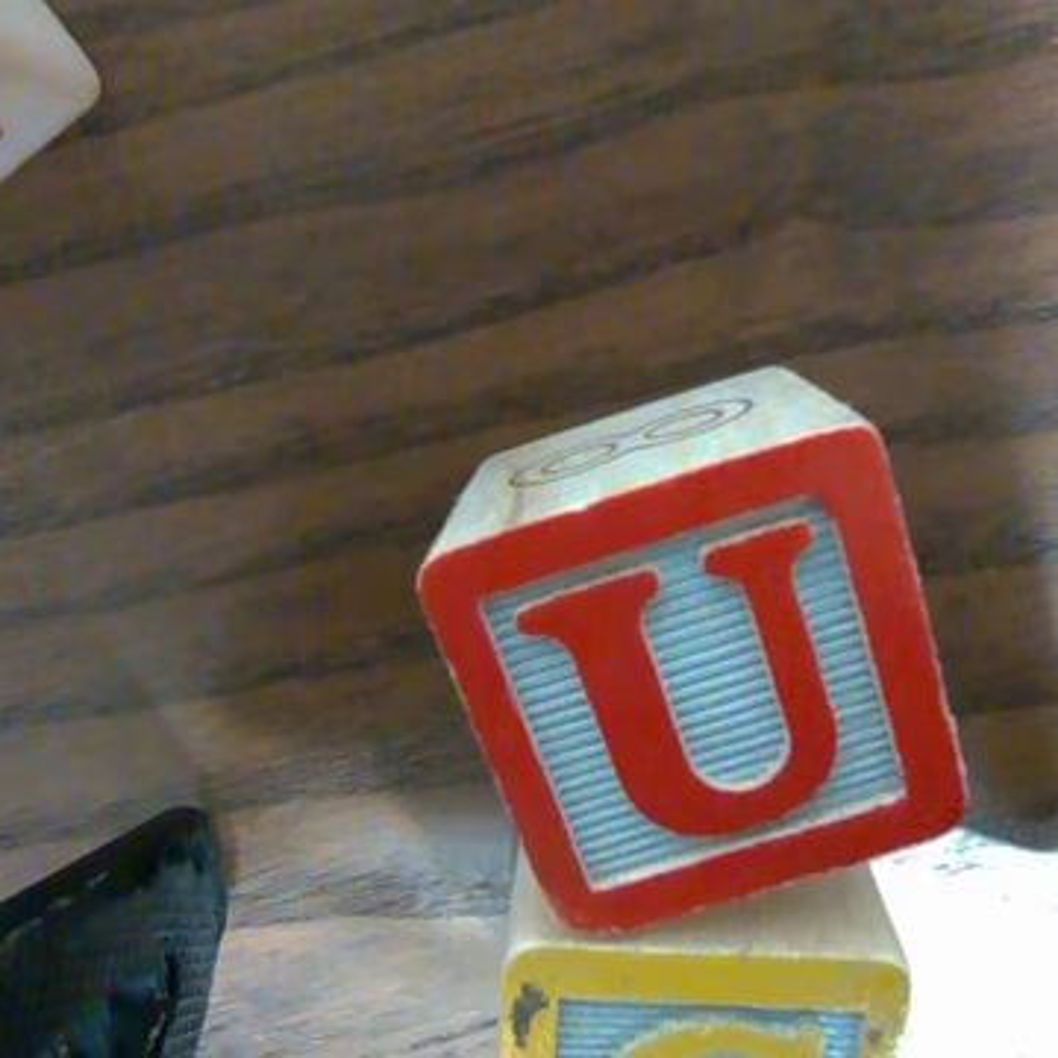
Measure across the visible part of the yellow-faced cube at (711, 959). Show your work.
Physical span ≈ 2.8 cm
Edge pixels: (506, 959), (906, 959)
Span in pixels = 906 - 506 = 400 px
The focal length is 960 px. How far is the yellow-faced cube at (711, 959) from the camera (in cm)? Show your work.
Distance from the camera = focal length · physical span / span in pixels = 960 · 2.8 / 400 = 6.7 cm
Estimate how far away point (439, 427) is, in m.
0.087
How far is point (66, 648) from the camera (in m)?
0.092
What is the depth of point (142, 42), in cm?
7.8
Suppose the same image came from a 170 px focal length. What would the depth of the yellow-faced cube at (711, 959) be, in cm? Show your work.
Distance from the camera = focal length · physical span / span in pixels = 170 · 2.8 / 400 = 1.2 cm
